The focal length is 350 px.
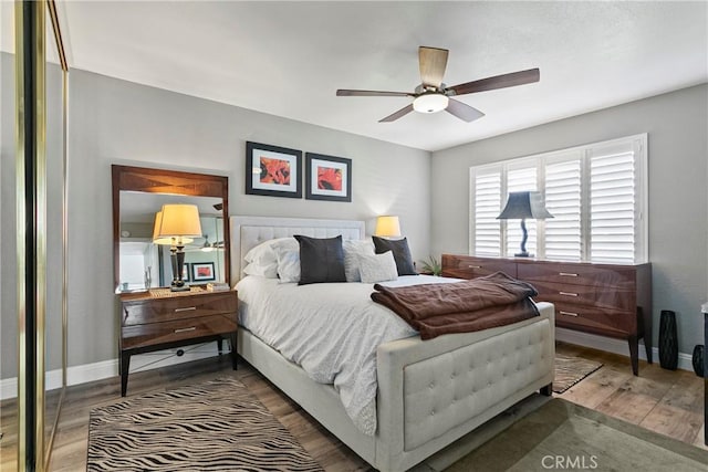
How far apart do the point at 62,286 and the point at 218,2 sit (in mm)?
2356

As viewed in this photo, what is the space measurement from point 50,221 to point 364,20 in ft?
8.84

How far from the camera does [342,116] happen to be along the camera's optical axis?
12.8ft

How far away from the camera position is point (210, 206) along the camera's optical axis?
11.2 ft

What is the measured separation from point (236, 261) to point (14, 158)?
2388 millimetres

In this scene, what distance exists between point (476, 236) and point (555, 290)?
5.00 ft

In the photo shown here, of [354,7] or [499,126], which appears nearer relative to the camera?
[354,7]

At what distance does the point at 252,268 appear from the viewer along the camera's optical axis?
11.1 ft

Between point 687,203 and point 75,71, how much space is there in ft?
17.6

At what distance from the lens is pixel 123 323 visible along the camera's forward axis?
8.43ft

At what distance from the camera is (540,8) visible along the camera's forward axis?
2045 millimetres

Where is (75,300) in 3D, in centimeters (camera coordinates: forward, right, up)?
(280, -225, -52)

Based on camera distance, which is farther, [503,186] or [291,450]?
[503,186]

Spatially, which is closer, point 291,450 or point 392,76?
point 291,450

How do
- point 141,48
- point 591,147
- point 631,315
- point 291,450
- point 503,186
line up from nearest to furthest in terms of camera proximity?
point 291,450 < point 141,48 < point 631,315 < point 591,147 < point 503,186

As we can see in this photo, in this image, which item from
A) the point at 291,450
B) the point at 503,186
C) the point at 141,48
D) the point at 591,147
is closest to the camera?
the point at 291,450

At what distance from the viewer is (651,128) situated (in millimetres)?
3334

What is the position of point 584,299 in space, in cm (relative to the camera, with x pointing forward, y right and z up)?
(328, 219, -60)

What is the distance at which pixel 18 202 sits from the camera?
4.05 ft

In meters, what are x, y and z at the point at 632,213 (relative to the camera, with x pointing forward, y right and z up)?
(3.42, 2.75, 0.22)

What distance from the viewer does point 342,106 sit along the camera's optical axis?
3.60 meters

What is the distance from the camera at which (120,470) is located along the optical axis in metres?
1.79

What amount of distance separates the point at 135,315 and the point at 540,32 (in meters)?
3.49
